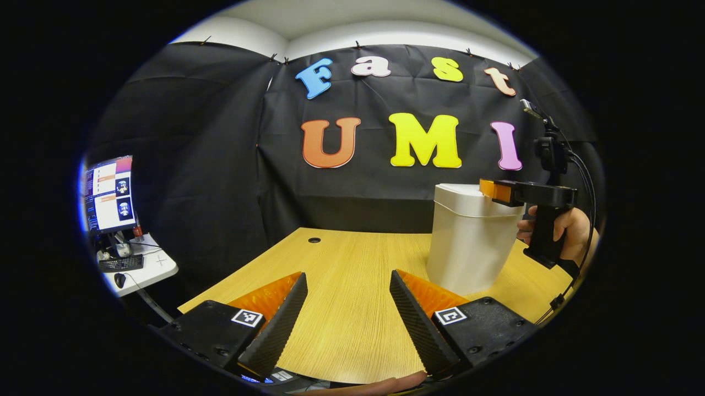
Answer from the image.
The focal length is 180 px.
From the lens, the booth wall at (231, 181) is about 66.7 centimetres away.
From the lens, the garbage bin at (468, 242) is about 26.6 centimetres away.
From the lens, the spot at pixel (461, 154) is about 66.4 centimetres away.
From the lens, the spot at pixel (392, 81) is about 67.3 centimetres away.
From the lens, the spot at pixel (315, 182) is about 79.1 centimetres away.
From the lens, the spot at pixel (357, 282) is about 41.2 centimetres away.
